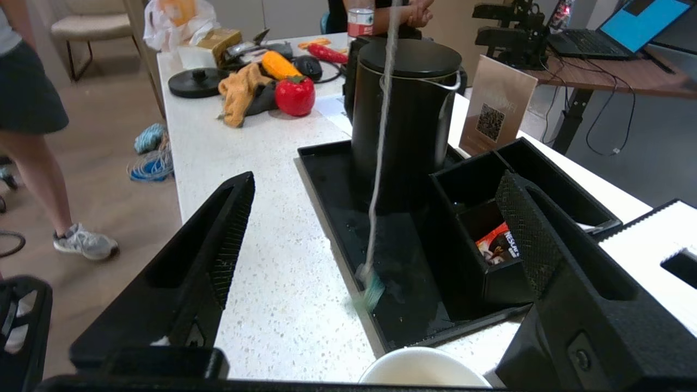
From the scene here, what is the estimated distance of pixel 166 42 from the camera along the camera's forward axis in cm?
86.0

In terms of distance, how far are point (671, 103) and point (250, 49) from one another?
1.394 meters

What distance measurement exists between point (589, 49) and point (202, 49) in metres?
1.149

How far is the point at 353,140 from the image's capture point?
464 millimetres

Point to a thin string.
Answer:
(381,136)

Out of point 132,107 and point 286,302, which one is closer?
point 286,302

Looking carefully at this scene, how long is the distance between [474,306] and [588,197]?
146 mm

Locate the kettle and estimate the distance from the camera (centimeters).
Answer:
(405, 126), 39.7 centimeters

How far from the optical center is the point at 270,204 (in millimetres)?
498

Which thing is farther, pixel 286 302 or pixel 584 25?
pixel 584 25

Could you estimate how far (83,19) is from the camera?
287.1 centimetres

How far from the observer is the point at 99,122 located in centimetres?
259.7

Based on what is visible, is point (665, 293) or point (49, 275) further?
point (49, 275)

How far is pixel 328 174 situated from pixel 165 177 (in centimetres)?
177.8

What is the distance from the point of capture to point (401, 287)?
0.368 meters

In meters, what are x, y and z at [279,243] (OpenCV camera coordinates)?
(-0.091, 0.059, 0.437)

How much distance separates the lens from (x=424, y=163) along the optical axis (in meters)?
0.431

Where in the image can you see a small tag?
(371, 291)

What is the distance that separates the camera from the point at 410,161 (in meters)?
0.426

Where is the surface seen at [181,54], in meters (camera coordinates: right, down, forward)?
(-0.416, -0.344, 0.842)
